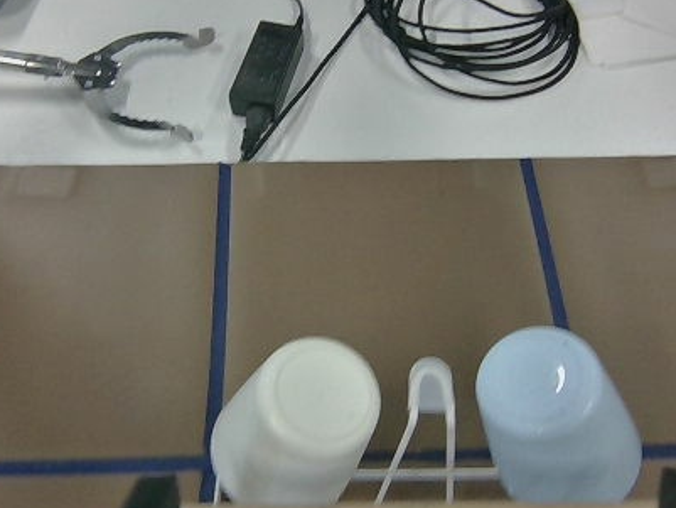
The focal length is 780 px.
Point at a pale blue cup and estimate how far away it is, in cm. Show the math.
Pixel: (562, 434)
Endpoints: (488, 437), (621, 401)
Apparent span = √((621 − 488)² + (437 − 401)²) = 138 px
Actual span ≈ 6.5 cm
Distance from the camera = focal length × actual span ÷ apparent span = 780 × 6.5 ÷ 138 = 36.7 cm
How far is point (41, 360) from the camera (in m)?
0.52
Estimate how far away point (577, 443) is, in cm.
35.9
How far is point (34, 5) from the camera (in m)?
0.82
